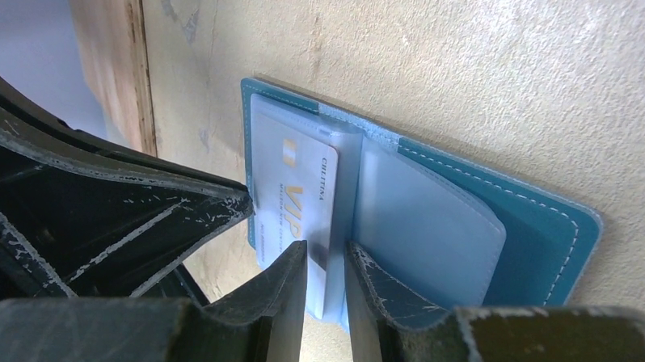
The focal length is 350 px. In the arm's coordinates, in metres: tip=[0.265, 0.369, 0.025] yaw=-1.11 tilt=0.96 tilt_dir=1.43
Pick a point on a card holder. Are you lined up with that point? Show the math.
Card holder: pixel (550, 228)
Spot straight below the gripper: (324, 251)
Gap right in the picture ≈ 0.076 m
Gap up in the picture ≈ 0.035 m
Picture right, in the arm's axes = (cos(yaw), sin(yaw)) = (cos(-1.11), sin(-1.11)) = (0.445, -0.896)
Picture up, in the arm's axes = (-sin(yaw), cos(yaw)) = (0.896, 0.445)
Move = gap right × picture right + gap up × picture up = 0.076 × (0.445, -0.896) + 0.035 × (0.896, 0.445) = (0.065, -0.053) m
Target = tip + move = (0.265, 0.369) + (0.065, -0.053) = (0.330, 0.316) m
Distance to move = √(0.065² + (-0.053)²) = 0.084 m
Lined up (within 0.02 m)? 0.084 ≥ 0.02, so no
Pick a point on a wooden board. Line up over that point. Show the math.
Wooden board: pixel (107, 10)
Spot straight below the gripper: (324, 251)
Gap right in the picture ≈ -0.279 m
Gap up in the picture ≈ 0.121 m
Picture right, in the arm's axes = (cos(yaw), sin(yaw)) = (cos(-1.11), sin(-1.11)) = (0.445, -0.896)
Picture up, in the arm's axes = (-sin(yaw), cos(yaw)) = (0.896, 0.445)
Move = gap right × picture right + gap up × picture up = -0.279 × (0.445, -0.896) + 0.121 × (0.896, 0.445) = (-0.016, 0.304) m
Target = tip + move = (0.265, 0.369) + (-0.016, 0.304) = (0.249, 0.673) m
Distance to move = √((-0.016)² + 0.304²) = 0.304 m
Already lined up (within 0.02 m)? 0.304 ≥ 0.02, so no
